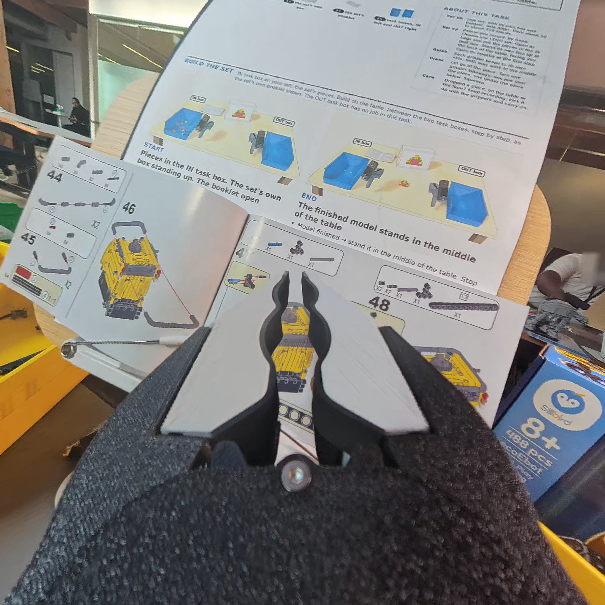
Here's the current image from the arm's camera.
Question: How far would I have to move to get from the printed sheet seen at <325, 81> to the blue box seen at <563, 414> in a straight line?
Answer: 355 millimeters

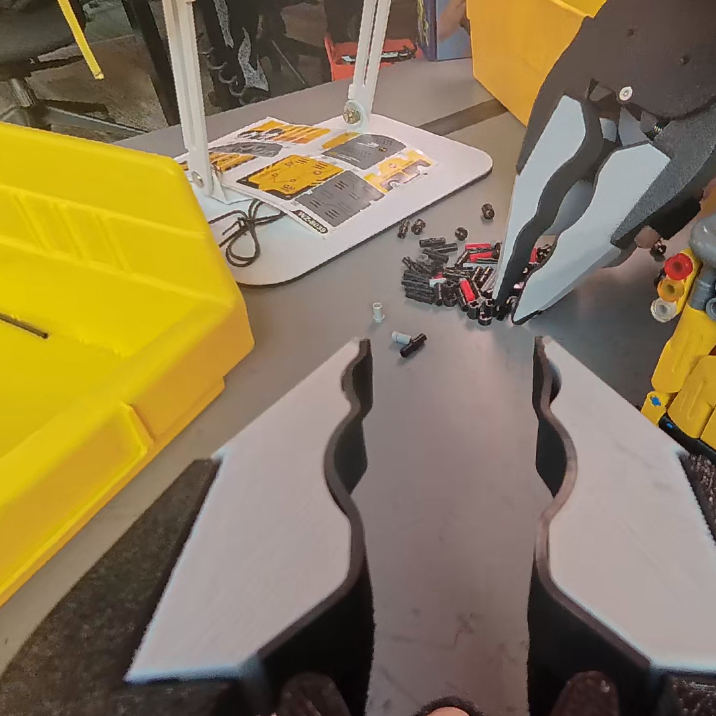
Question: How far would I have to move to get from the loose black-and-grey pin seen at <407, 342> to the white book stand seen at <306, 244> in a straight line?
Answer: 112 millimeters

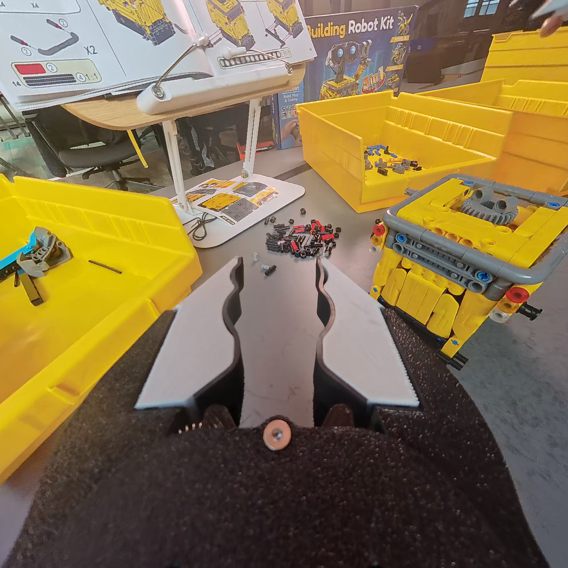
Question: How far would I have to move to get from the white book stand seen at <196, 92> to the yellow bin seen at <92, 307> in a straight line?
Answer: 249 millimeters

